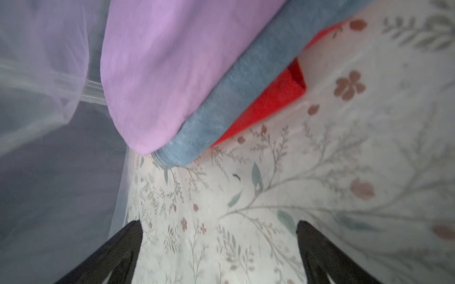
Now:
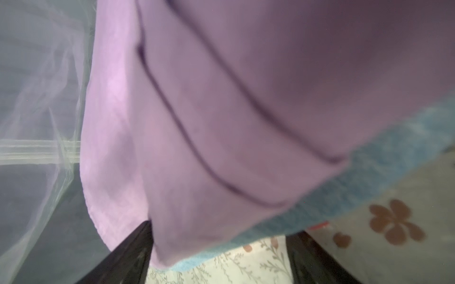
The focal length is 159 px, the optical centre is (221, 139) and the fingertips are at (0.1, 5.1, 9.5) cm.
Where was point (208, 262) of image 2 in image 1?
[205, 165]
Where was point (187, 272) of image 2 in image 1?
[185, 180]
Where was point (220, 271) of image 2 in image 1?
[216, 167]
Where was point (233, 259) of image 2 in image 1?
[228, 153]
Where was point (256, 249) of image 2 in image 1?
[248, 139]
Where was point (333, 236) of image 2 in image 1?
[308, 109]
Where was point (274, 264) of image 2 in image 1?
[261, 144]
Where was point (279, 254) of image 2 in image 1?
[266, 136]
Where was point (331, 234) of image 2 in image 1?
[306, 108]
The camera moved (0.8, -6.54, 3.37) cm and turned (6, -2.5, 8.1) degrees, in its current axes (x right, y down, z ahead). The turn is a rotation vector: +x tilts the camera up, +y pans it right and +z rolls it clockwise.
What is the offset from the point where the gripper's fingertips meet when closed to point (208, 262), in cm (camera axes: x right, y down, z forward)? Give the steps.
Same point in image 1: (205, 165)
Lens distortion: small
Corrected for the turn = (205, 165) rotated by (-6, 2.5, -8.1) degrees = (217, 184)
Parallax in y = 184 - 262 = -78 px
Pixels from centre = 184 - 139 = 45 px
Depth = (focal length * move down - pixels from centre * move ahead) / parallax = (159 * (-6.54) - 45 * 3.37) / (-78) = (-1039.86 - 151.65) / (-78) = -1191.51 / (-78) = 15.3 cm
Right of the camera ≈ -1.2 cm
Down from the camera ≈ 11.0 cm
Offset = (right, down, depth) - fingertips = (-1.2, 11.0, 15.3) - (0.1, 5.1, 9.5) = (-1.3, 5.9, 5.8) cm
Between the fingers? no
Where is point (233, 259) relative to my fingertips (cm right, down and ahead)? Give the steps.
Same point in image 1: (228, 153)
Lens distortion: small, but non-square pixels can throw off triangulation
Estimated depth ≈ 13.7 cm
Right of the camera ≈ 1.1 cm
Down from the camera ≈ 9.6 cm
Offset = (right, down, depth) - fingertips = (1.1, 9.6, 13.7) - (0.1, 5.1, 9.5) = (1.0, 4.5, 4.2) cm
Between the fingers? no
